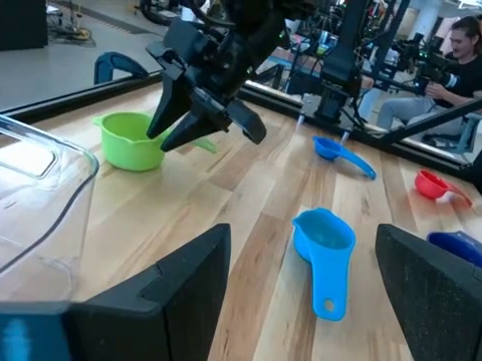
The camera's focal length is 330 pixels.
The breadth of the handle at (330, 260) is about 3.3 cm.
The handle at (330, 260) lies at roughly 31.5 cm from the camera.
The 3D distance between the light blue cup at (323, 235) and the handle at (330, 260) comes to 5.6 cm.
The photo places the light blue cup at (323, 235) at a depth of 36.8 cm.
